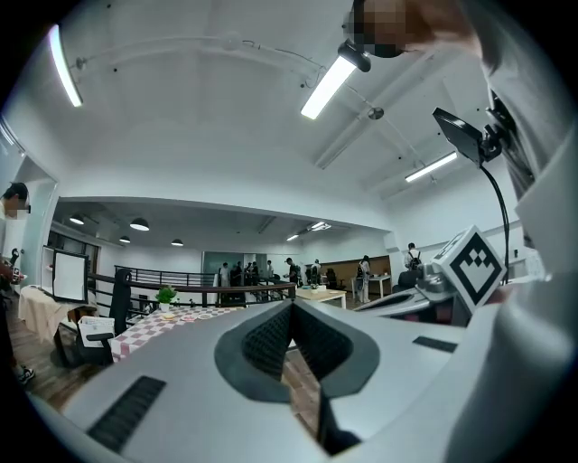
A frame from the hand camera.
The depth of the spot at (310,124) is 210 centimetres.
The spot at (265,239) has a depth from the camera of 665 centimetres.
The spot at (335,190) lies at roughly 296 centimetres from the camera.
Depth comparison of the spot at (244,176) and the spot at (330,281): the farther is the spot at (330,281).
